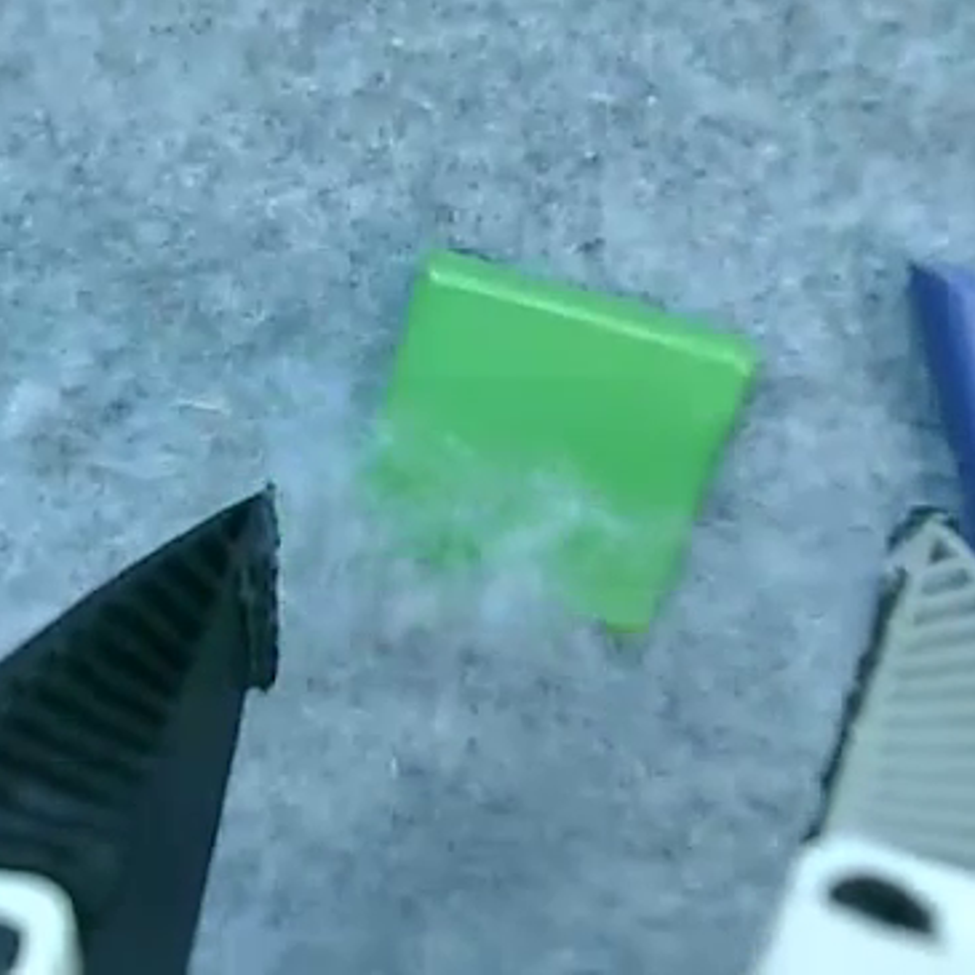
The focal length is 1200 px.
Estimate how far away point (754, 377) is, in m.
0.13
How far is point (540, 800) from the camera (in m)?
0.15
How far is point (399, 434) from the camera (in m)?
0.13
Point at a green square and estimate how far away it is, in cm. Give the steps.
Position in the image: (559, 415)
Opposite edges: (394, 376), (704, 493)
Span in pixels = √((704 - 394)² + (493 - 376)²) = 331 px
Physical span ≈ 3.4 cm
Distance from the camera = focal length × physical span / span in pixels = 1200 × 3.4 / 331 = 12.3 cm
